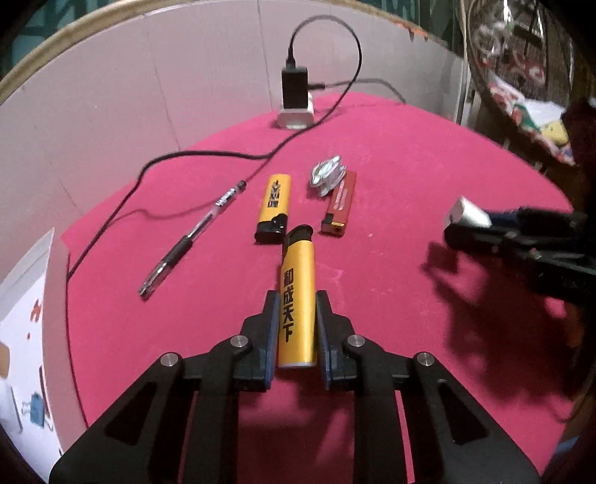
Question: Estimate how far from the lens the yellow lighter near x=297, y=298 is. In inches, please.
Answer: 4.4 inches

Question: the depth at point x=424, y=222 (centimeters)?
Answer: 18.5 centimeters

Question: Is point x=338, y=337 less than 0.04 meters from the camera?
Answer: no

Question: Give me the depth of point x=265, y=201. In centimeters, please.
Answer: 19.5 centimeters

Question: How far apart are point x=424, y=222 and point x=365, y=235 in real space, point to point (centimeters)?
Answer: 6.2 centimeters

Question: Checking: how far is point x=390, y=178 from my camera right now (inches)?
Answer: 9.0 inches

